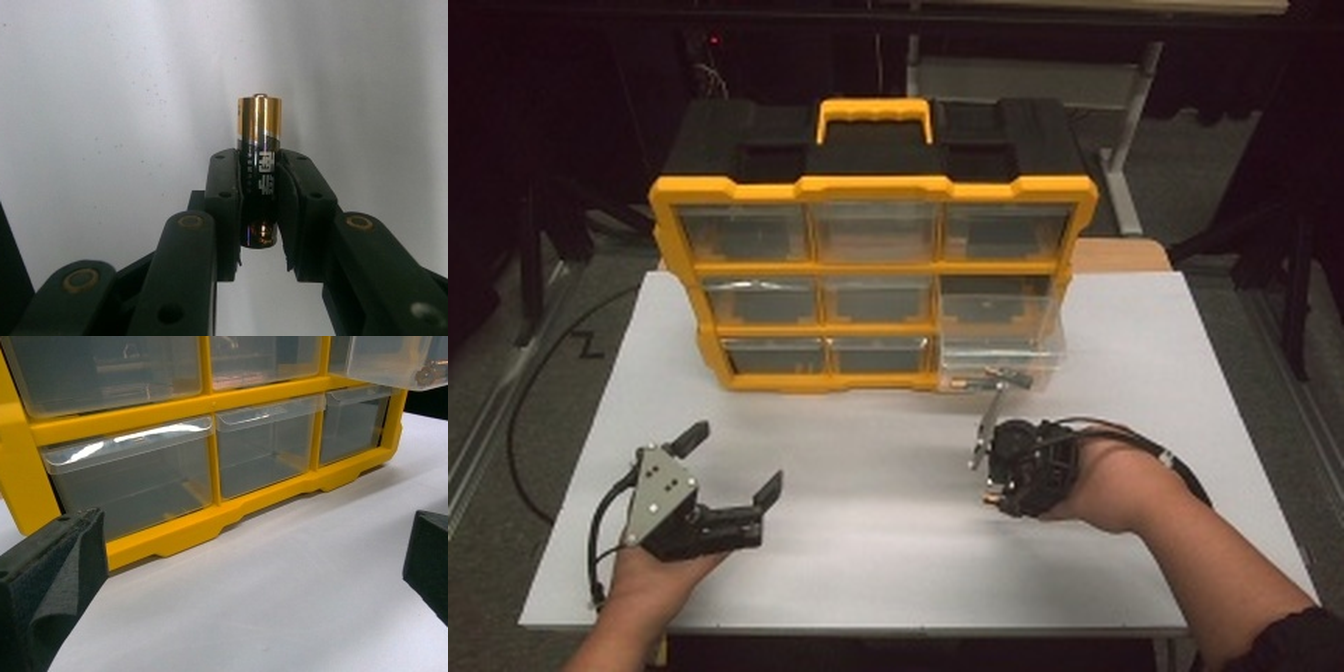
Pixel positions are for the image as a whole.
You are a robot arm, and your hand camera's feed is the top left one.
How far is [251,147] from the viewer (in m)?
0.10

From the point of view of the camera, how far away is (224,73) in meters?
0.13

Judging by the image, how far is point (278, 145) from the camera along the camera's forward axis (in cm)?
9.7

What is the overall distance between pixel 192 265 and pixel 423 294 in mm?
41

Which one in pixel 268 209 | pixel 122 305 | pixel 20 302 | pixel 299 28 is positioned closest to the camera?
pixel 122 305

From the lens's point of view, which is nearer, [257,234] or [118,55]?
[257,234]

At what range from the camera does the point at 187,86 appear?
0.438ft

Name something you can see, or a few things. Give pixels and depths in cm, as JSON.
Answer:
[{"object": "black-and-gold cylindrical battery", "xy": [259, 171], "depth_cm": 9.6}]

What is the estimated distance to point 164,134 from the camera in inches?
5.40

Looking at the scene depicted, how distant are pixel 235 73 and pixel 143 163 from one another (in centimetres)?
5.8

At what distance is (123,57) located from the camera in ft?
0.43

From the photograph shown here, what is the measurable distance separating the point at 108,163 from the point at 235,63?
0.07 meters

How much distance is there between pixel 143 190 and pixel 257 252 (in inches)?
2.42

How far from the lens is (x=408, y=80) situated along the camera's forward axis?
131 mm

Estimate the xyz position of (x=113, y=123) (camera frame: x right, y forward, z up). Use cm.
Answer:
(-4.9, 13.7, 2.0)

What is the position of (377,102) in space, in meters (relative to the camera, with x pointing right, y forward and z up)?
(0.069, 0.133, 0.029)

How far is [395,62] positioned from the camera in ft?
0.43

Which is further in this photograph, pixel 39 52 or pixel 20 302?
pixel 20 302
